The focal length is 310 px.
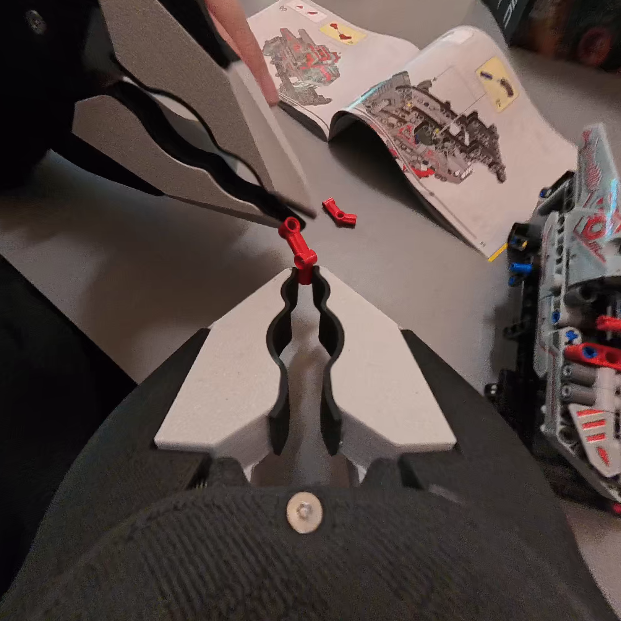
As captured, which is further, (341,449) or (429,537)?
(341,449)

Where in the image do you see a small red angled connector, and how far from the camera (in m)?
[298,248], 0.137 m

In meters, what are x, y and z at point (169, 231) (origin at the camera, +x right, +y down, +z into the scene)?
(-0.114, -0.065, 0.243)

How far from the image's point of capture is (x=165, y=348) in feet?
0.693

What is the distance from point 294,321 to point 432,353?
5.20 inches

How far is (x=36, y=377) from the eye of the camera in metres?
0.175

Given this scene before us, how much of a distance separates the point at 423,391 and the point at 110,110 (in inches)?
5.78

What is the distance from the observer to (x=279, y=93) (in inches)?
10.98

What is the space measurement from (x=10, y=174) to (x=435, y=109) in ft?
1.168

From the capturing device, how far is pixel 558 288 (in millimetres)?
139

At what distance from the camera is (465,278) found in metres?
0.213

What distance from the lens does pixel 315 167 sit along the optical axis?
10.01 inches

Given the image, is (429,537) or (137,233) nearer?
(429,537)

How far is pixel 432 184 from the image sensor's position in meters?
0.223

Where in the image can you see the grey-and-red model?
(604, 328)

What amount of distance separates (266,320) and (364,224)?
0.529ft

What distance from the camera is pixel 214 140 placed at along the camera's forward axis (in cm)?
11.6

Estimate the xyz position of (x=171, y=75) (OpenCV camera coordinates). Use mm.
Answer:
(-48, -82, 103)

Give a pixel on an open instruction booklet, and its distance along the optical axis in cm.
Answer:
(434, 102), 22.0 cm

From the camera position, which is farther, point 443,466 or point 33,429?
point 33,429
